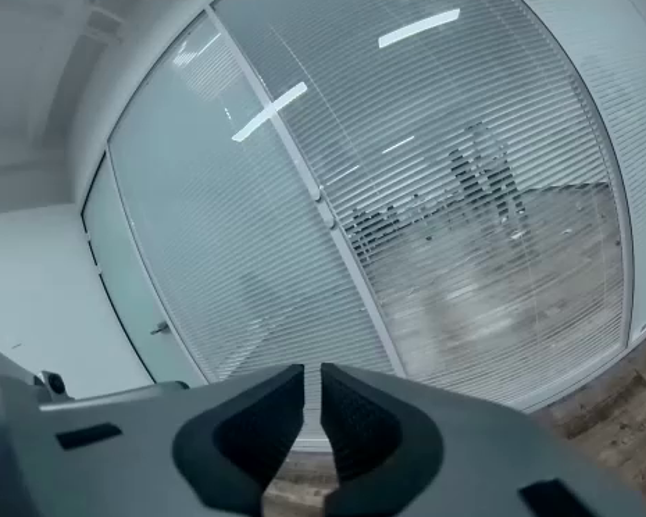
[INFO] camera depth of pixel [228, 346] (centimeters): 112.9
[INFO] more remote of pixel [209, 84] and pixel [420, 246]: pixel [209, 84]
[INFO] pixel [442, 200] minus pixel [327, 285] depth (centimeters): -18.8
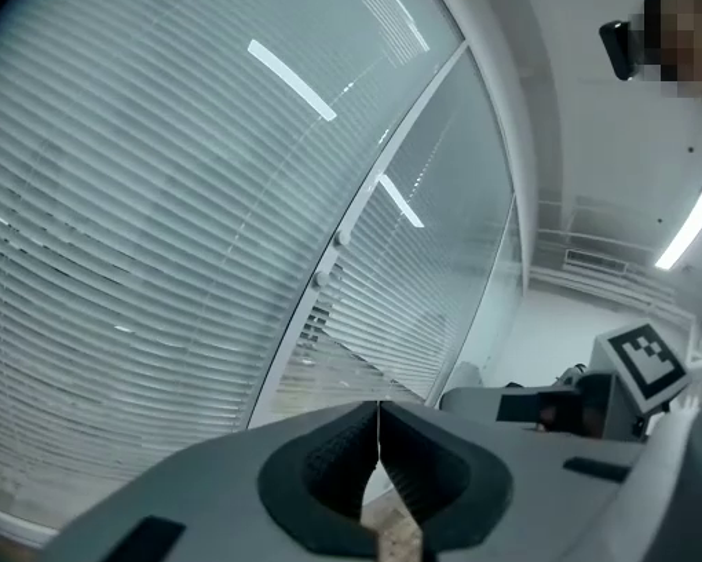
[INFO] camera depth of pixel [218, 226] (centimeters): 36.7
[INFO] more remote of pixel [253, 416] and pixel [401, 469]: pixel [253, 416]
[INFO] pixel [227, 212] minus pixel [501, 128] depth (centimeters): -77.2
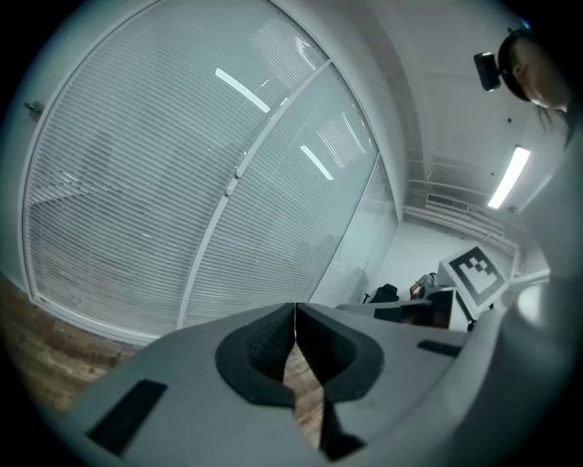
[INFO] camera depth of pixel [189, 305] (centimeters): 75.6
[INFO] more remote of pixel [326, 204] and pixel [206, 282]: pixel [326, 204]
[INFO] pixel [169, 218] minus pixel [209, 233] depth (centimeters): -15.5
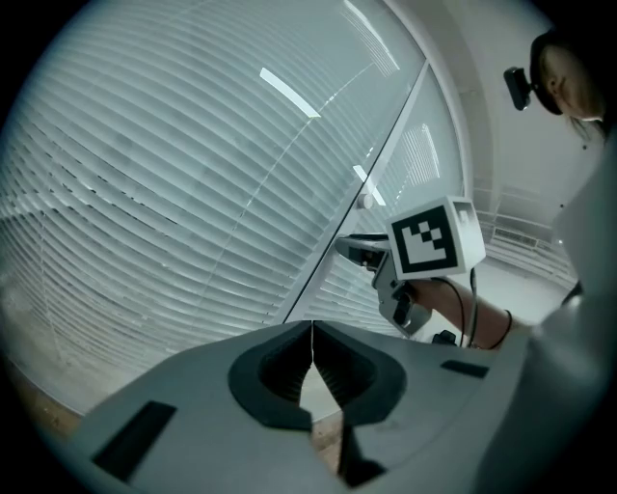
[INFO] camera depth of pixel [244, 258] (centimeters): 22.3
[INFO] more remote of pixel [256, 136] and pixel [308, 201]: pixel [308, 201]
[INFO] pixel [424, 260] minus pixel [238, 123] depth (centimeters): -6.0
